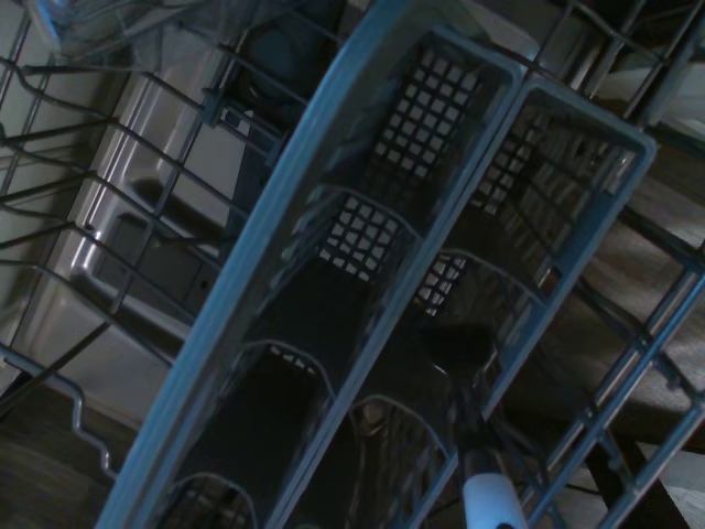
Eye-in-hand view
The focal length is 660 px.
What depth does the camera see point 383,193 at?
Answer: 23.5 cm
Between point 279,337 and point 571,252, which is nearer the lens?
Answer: point 571,252
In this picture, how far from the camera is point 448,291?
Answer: 34.1 cm
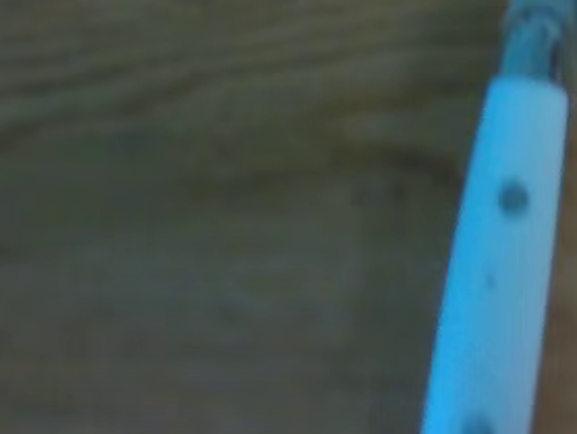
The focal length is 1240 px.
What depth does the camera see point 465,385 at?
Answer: 18.8 cm
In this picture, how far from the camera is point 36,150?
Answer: 22.8 cm
